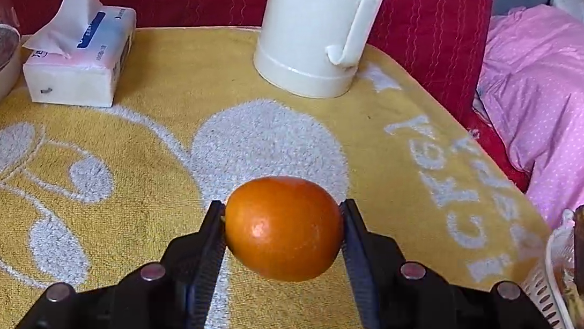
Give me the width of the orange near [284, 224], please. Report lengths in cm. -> 3.8 centimeters or so.
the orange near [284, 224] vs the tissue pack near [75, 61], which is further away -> That's the tissue pack.
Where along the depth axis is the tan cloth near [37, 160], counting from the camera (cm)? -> The depth is 21.0 centimeters.
